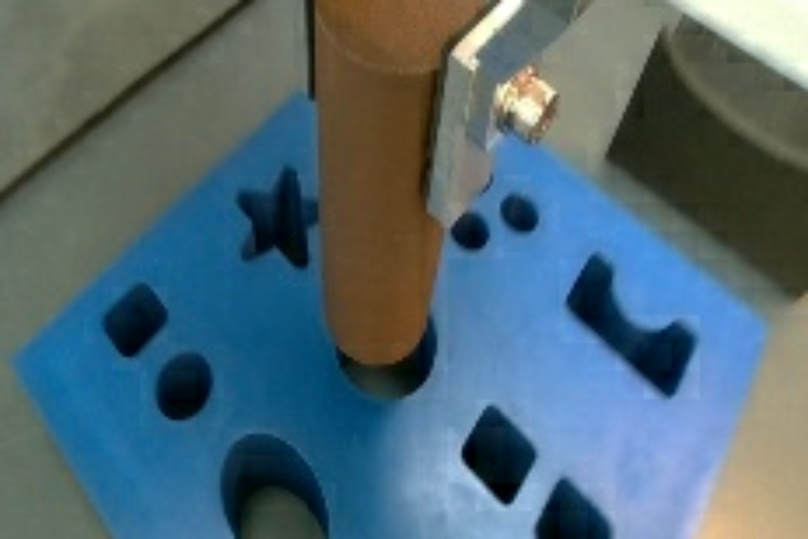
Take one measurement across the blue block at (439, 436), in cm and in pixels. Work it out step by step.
True size: about 24.9 cm
Opposite edges: (76, 304), (694, 529)
Size in the image = sqrt((694 - 76)^2 + (529 - 304)^2) = 658 px
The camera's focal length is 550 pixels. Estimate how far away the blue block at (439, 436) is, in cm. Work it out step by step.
Distance = focal length * true size / size in the image = 550 * 24.9 / 658 = 20.8 cm
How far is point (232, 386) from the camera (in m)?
0.215
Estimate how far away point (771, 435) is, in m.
0.263
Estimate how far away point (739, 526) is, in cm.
24.2
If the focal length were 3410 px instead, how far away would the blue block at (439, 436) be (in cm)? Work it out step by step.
Distance = focal length * true size / size in the image = 3410 * 24.9 / 658 = 129.0 cm
